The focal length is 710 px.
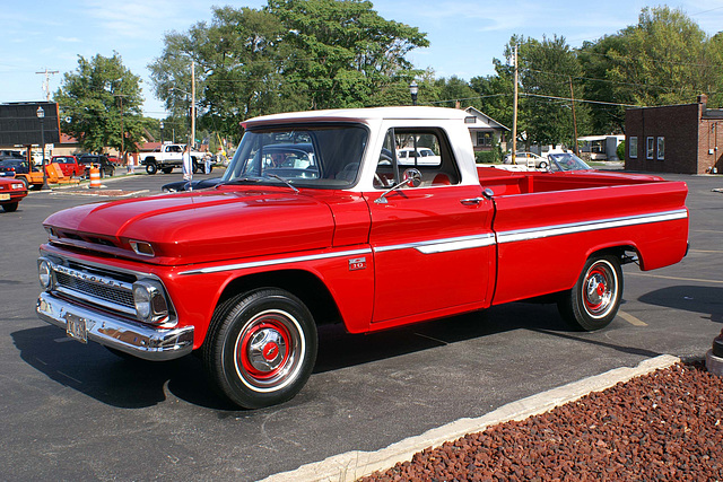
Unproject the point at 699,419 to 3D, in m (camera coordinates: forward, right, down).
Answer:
(4.21, 2.00, 1.05)

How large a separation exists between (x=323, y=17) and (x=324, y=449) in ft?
220

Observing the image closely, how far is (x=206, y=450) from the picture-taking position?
404 centimetres

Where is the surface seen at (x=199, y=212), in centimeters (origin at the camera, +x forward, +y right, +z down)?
(450, -102, -18)

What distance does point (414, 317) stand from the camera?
208 inches

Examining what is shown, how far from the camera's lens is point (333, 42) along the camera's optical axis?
6844 centimetres

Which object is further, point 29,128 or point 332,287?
point 29,128

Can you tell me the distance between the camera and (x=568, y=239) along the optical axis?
6.14 m

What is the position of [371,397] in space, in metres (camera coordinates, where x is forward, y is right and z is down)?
(4.89, 0.07, 1.08)

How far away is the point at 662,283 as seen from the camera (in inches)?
356

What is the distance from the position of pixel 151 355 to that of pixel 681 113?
162 feet

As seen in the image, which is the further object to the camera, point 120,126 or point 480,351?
point 120,126

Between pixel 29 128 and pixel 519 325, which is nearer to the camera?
pixel 519 325

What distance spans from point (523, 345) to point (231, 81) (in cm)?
6610

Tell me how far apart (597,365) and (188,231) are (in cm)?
334

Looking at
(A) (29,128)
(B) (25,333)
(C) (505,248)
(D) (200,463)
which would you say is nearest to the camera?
(D) (200,463)

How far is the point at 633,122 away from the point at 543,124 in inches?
990

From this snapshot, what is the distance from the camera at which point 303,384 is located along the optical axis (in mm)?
4844

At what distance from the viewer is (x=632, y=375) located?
16.2ft

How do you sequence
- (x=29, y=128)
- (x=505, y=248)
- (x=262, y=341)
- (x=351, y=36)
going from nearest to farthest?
(x=262, y=341), (x=505, y=248), (x=29, y=128), (x=351, y=36)

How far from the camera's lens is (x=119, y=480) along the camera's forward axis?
3686mm

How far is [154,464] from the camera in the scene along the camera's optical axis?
3.86 m

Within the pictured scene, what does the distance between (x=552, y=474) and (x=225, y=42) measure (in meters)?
70.9
